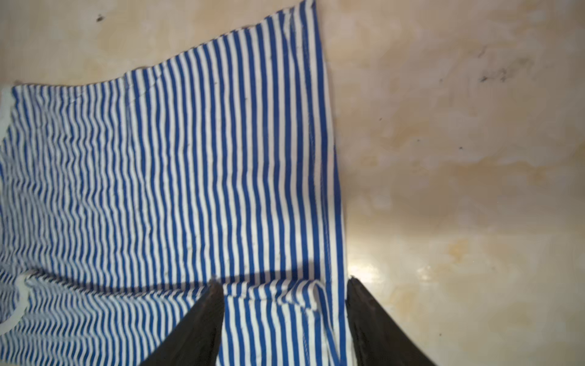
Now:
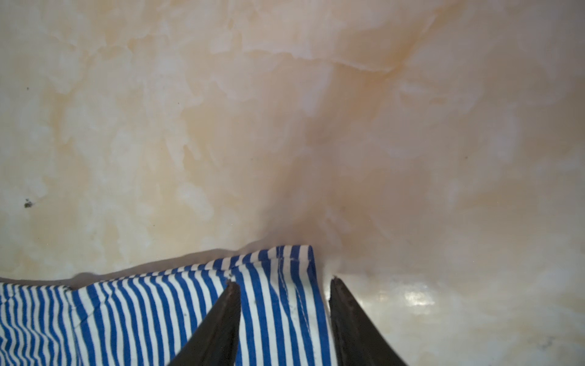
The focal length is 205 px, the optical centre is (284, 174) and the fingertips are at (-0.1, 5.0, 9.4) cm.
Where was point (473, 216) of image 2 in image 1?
out of view
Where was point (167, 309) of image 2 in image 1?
[202, 81]
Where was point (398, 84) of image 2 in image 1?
out of view
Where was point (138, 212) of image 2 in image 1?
[186, 8]
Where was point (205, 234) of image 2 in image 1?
[237, 15]
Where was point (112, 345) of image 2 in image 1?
[156, 119]
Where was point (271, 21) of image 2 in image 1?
out of view
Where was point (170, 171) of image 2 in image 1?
out of view
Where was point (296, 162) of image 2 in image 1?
out of view
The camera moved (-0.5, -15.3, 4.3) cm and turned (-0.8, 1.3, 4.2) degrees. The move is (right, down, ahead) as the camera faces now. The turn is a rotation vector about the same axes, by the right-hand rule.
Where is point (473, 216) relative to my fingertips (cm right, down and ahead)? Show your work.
In image 1: out of view, so can't triangulate
Depth by eye ~ 9.2 cm
Right of the camera = (x - centre x) * depth / focal length = (473 - 284) * 9.2 / 205 = 8.5 cm
Down from the camera = (y - centre y) * depth / focal length = (216 - 174) * 9.2 / 205 = 1.9 cm
From the fingertips = (right, down, depth) - fingertips = (8.5, 1.9, 9.2) - (-0.1, 5.0, 9.4) = (8.6, -3.1, -0.2) cm
Would closing now pinch that exact spot? no
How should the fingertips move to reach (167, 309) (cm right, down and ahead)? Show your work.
In image 1: (202, 81)
Lens distortion: small
Without the rotation = (202, 81) rotated by (0.8, -1.3, -4.2) degrees = (189, 83)
Parallax in y = 83 - 309 = -226 px
Pixels from centre = 83 - 174 = -91 px
Depth = (focal length * move down - pixels from centre * move ahead) / parallax = (205 * (-15.3) - (-91) * 4.3) / (-226) = (-3136.5 - (-391.3)) / (-226) = -2745.2 / (-226) = 12.1 cm
Right of the camera ~ -6.9 cm
Down from the camera ~ 7.4 cm
From the fingertips = (right, down, depth) - fingertips = (-6.9, 7.4, 12.1) - (-0.1, 5.0, 9.4) = (-6.8, 2.4, 2.7) cm
Would closing now pinch that exact spot? no
